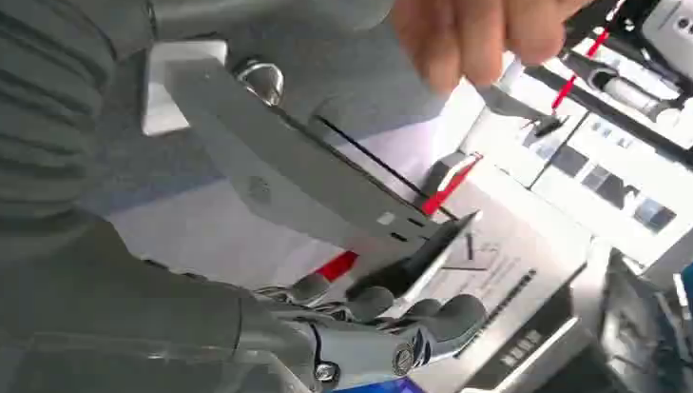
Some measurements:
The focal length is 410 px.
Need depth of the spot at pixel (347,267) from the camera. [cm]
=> 108.5 cm or so.
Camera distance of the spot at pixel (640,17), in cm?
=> Estimated at 152.6 cm.
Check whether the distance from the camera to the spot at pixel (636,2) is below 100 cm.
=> no
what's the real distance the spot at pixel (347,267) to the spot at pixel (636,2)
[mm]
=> Roughly 1533 mm in a straight line.
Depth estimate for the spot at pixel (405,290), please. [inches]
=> I'd estimate 34.3 in.
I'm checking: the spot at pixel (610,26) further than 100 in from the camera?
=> no
